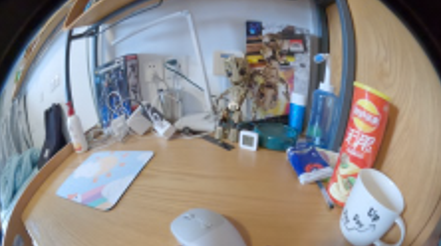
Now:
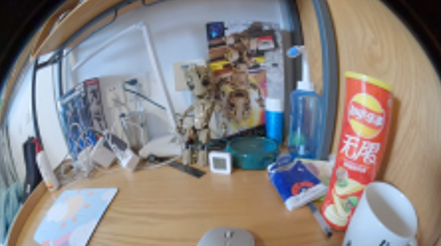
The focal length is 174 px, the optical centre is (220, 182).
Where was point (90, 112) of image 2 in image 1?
[128, 84]
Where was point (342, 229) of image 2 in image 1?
[342, 204]
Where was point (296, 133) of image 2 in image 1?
[314, 126]
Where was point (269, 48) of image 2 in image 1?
[298, 50]
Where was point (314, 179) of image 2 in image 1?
[324, 163]
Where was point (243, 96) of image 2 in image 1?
[272, 88]
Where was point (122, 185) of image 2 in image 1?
[157, 150]
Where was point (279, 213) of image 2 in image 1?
[292, 185]
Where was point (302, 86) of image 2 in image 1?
[323, 87]
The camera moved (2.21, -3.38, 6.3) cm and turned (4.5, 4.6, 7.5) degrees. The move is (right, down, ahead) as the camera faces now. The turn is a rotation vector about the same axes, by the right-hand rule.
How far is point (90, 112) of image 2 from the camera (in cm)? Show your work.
In image 1: (128, 84)
Lens distortion: too large to triangulate
Depth ≈ 41.8 cm
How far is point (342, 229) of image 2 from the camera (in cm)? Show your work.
In image 1: (342, 204)
Lens distortion: too large to triangulate
Depth ≈ 19.5 cm
